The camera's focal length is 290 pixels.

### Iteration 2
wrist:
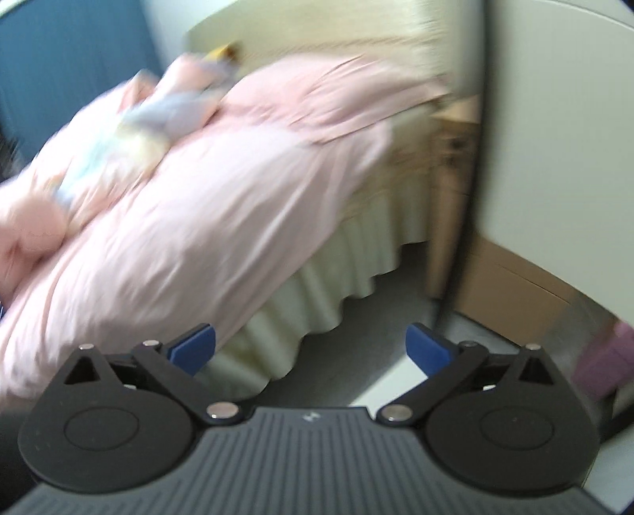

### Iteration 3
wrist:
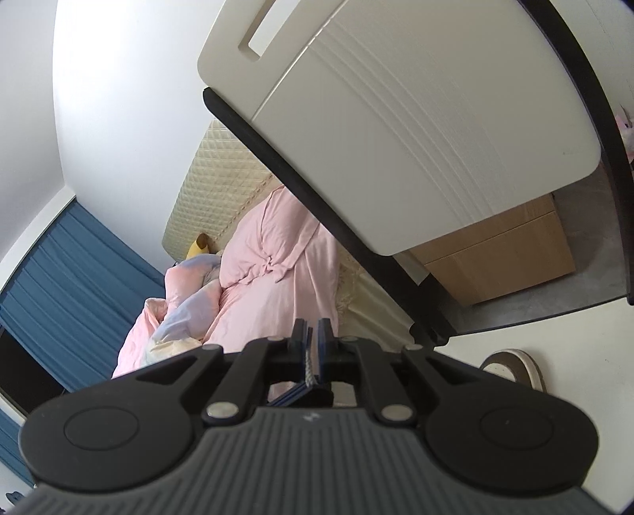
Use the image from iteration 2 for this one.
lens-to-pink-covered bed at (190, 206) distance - 45.5 cm
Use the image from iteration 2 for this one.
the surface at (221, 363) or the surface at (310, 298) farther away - the surface at (310, 298)
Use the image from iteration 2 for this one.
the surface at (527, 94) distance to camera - 15.9 cm
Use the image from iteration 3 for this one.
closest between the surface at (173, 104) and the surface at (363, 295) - the surface at (363, 295)
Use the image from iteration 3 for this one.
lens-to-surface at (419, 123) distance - 22.6 cm
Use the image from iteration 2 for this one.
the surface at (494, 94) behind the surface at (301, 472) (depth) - 14.2 cm
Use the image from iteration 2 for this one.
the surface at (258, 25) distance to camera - 102.6 cm
